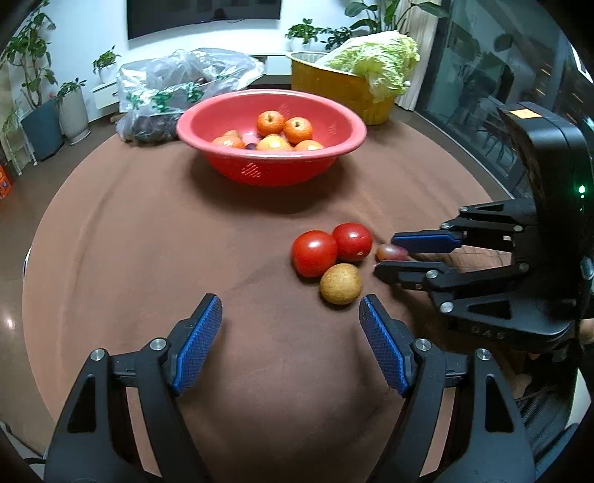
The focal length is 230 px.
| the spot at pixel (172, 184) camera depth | 0.21m. |
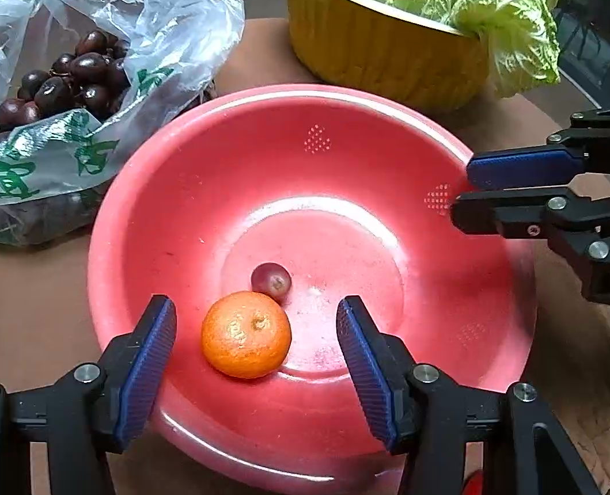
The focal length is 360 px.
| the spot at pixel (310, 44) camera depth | 0.27m. |
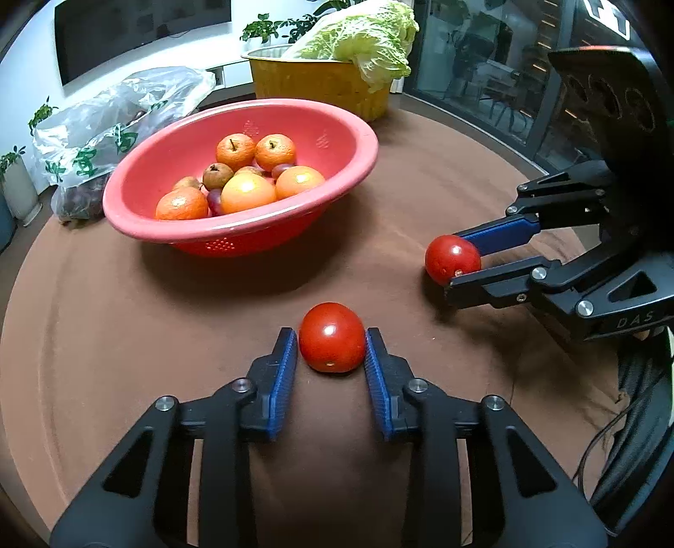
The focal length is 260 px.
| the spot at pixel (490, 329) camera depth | 0.14m. |
